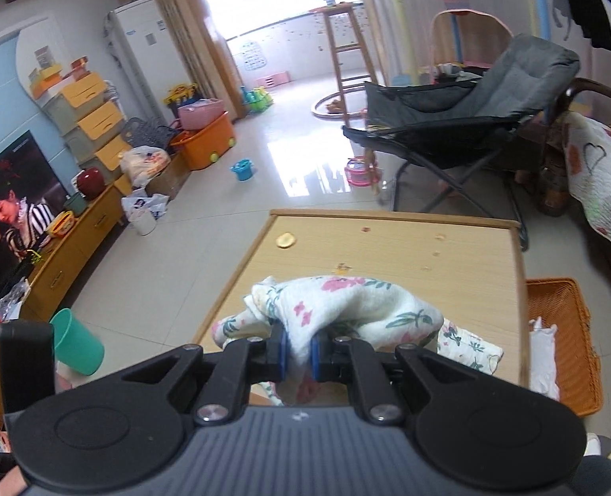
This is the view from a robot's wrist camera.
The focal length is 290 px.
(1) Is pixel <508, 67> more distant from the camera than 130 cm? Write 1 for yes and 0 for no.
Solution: 0
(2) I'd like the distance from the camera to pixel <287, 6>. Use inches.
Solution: 123.8 in
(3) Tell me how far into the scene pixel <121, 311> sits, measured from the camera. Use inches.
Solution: 51.1 in
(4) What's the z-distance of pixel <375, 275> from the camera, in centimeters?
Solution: 44.5 cm
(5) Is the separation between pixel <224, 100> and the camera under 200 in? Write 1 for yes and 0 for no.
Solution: 1
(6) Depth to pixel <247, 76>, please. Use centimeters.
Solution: 401.5 cm
